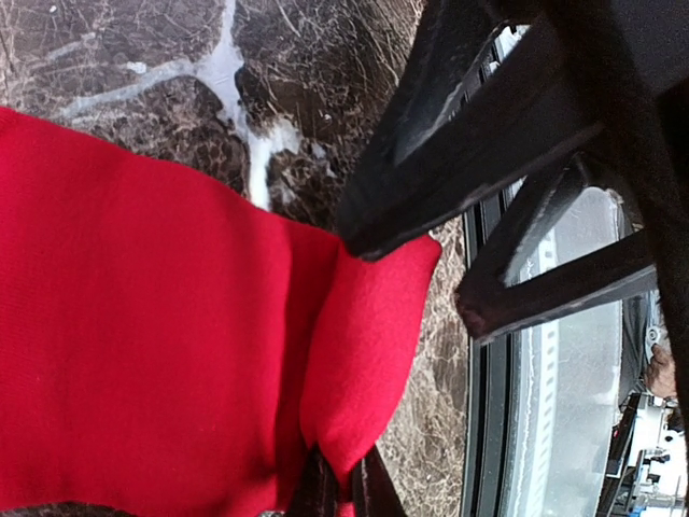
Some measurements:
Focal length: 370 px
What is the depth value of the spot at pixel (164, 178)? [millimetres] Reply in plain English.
From the lens, the spot at pixel (164, 178) is about 74 mm away.

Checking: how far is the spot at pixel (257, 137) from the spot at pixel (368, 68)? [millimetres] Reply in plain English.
The 3D distance between the spot at pixel (257, 137) and the spot at pixel (368, 68) comes to 61 mm.

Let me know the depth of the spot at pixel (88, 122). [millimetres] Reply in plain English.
From the lens, the spot at pixel (88, 122) is about 67 mm away.

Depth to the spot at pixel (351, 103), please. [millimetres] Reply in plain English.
From where the picture was taken, the spot at pixel (351, 103) is about 119 mm away.

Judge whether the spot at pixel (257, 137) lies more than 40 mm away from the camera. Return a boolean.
true

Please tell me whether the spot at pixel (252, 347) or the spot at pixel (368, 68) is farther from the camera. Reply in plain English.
Ranking the spot at pixel (252, 347) and the spot at pixel (368, 68) by depth, the farther comes out as the spot at pixel (368, 68).

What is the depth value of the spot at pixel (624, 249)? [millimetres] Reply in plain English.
The camera depth at the spot at pixel (624, 249) is 61 mm.

